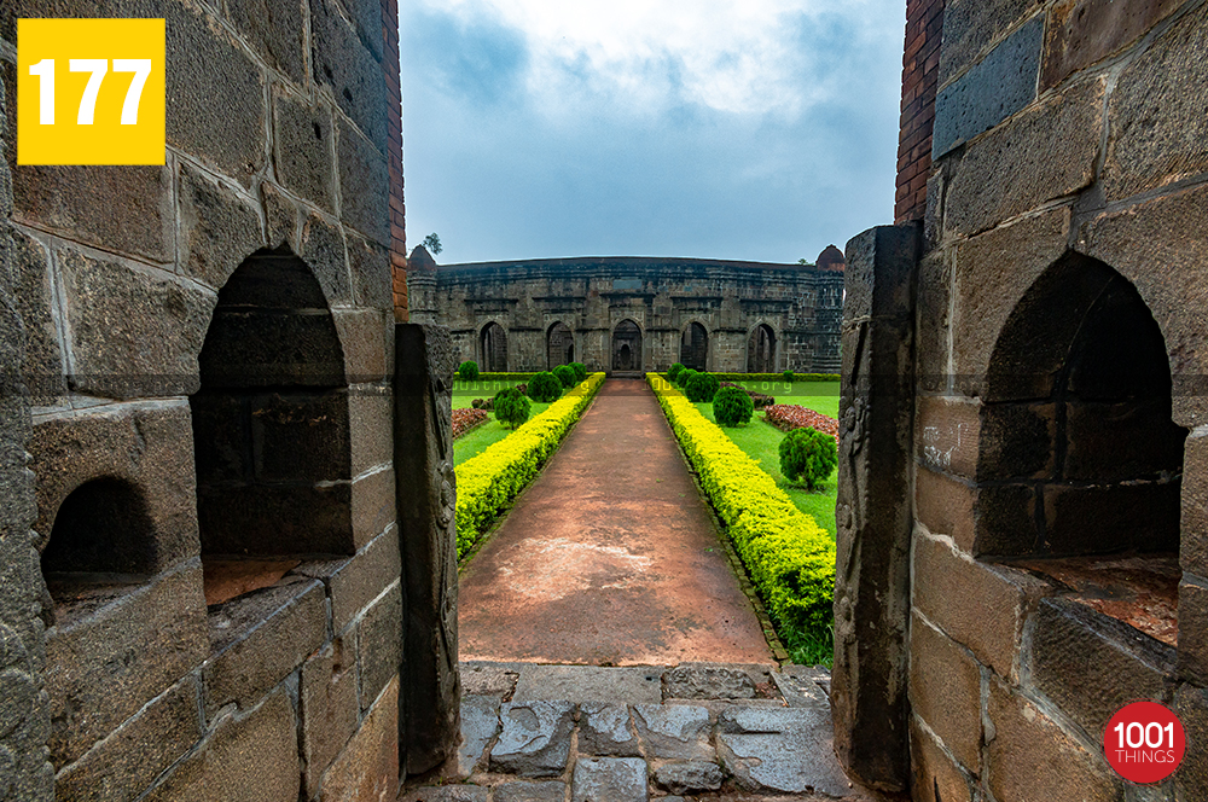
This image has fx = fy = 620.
Taking its longest dimension, the dark stone pillar at [875, 510] measures about 2.16 m.
The real width of the trimmed hedge at [758, 521] is roughly 0.49 m.
The stone block at [121, 660] appears at a camera distance of 1.41 m.
Measured from the camera, the trimmed hedge at [758, 521] is 4.46 m away.
The dark stone pillar at [875, 510] measures 0.28 m across.
The distance between the camera and the dark stone pillar at [875, 510] comes out to 2.39 m.
